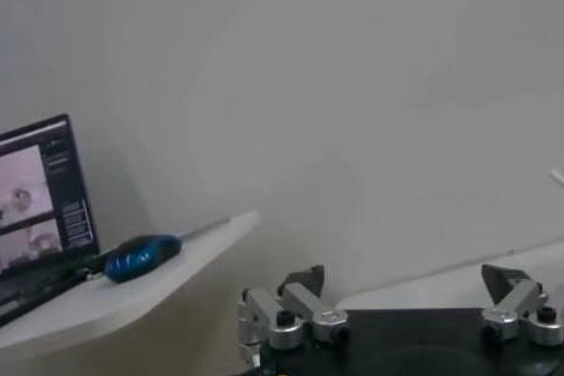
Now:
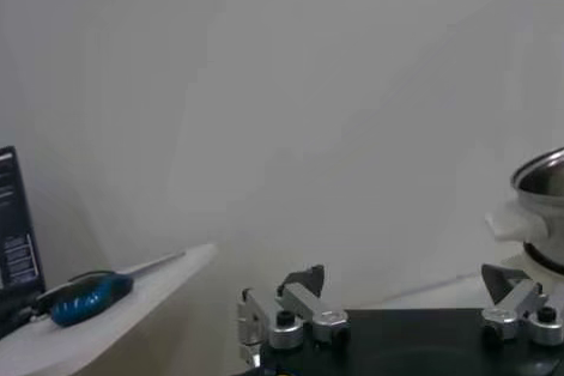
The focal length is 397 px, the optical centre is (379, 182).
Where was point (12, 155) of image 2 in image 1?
[66, 122]
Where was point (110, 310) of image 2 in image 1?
[160, 269]
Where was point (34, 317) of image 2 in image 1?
[90, 275]
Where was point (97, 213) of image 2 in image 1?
[145, 181]
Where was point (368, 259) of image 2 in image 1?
[413, 229]
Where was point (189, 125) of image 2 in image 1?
[232, 91]
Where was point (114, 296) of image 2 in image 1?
[163, 256]
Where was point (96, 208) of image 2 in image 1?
[144, 177]
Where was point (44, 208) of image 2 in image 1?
[97, 176]
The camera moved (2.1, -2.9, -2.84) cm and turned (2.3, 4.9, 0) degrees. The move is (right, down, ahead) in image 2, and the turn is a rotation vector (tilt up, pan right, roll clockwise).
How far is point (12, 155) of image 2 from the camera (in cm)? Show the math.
In image 1: (66, 122)
Lens distortion: small
Without the rotation = (66, 122) rotated by (-2.3, -4.9, 0) degrees = (9, 134)
Shift in y = 134 − 155 = -21 px
Pixels from centre = 134 − 182 = -48 px
Depth = (focal length × move down − pixels from centre × move ahead) ÷ shift = (397 × (-2.9) − (-48) × (-2.84)) ÷ (-21) = (-1151.3 − 136.32) ÷ (-21) = -1287.62 ÷ (-21) = 61.3 cm
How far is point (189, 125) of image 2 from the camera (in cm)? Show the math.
In image 1: (232, 91)
Lens distortion: small
Without the rotation = (232, 91) rotated by (-2.3, -4.9, 0) degrees = (193, 105)
Shift in y = 105 − 125 = -20 px
Pixels from centre = 105 − 182 = -77 px
Depth = (focal length × move down − pixels from centre × move ahead) ÷ shift = (397 × (-2.9) − (-77) × (-2.84)) ÷ (-20) = (-1151.3 − 218.68) ÷ (-20) = -1369.98 ÷ (-20) = 68.5 cm
